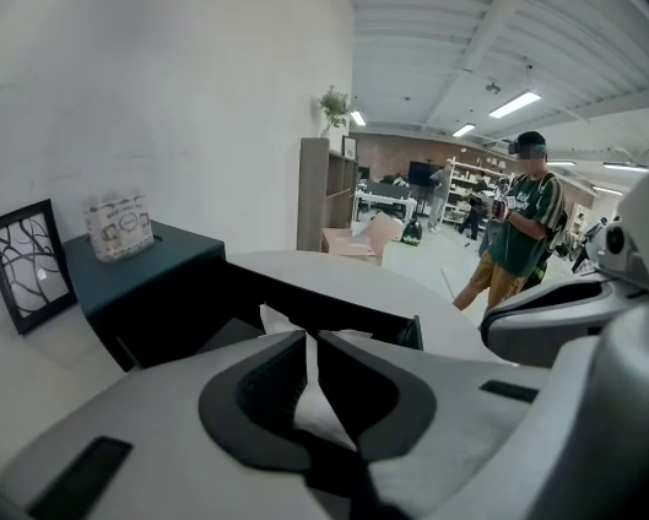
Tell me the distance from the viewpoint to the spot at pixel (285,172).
Roughly 681 millimeters
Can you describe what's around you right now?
I'm in a large, bright indoor workspace with a white ceiling and strip lights. Close to me are my gripper, a pale round table and a dark cabinet with its drawer pulled out, while a person in a green shirt and a headset stands to the right. Further back there are shelves, desks and other people.
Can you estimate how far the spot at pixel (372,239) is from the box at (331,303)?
Roughly 1109 millimeters
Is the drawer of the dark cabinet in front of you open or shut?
It's open.
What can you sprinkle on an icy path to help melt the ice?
Salt.
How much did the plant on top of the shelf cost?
I can't tell the plant's price from this photo.
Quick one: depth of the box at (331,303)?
Roughly 161 millimeters
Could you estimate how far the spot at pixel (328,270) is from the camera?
Roughly 313 millimeters
